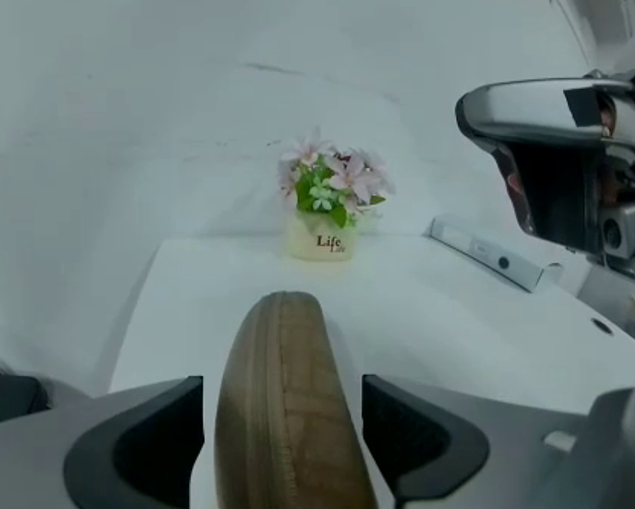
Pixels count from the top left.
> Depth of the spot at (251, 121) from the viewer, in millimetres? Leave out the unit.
355
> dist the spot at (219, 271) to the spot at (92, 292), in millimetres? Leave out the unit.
313
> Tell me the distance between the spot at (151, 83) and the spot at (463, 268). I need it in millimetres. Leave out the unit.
679
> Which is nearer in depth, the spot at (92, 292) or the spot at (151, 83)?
spot at (151, 83)
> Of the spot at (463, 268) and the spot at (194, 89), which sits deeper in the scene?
spot at (463, 268)
